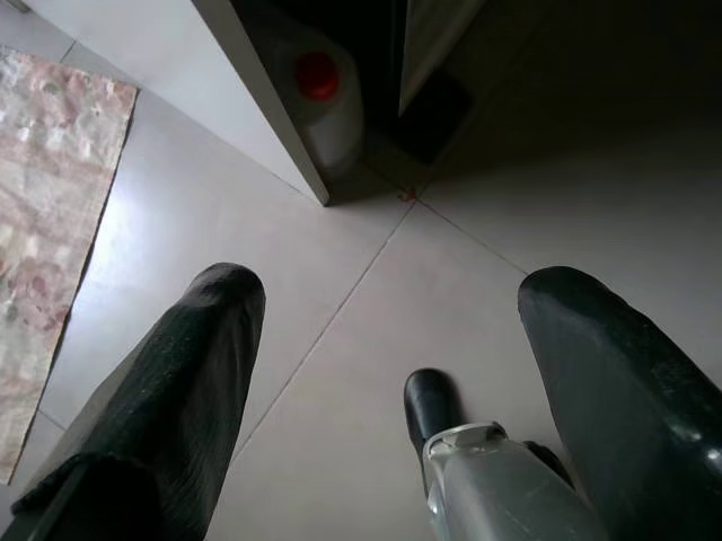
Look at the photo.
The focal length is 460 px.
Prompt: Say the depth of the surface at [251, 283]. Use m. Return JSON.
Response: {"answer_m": 0.09}

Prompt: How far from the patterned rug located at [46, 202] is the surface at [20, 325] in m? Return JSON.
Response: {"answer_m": 0.19}

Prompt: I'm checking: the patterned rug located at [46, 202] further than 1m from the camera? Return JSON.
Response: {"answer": false}

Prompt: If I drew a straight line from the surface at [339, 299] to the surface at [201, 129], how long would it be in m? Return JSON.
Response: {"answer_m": 0.34}

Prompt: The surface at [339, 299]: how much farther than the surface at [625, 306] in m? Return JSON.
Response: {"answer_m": 0.60}

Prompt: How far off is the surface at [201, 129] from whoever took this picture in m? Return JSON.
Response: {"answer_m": 0.71}

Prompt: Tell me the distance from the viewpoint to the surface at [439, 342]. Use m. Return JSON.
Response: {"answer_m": 0.67}

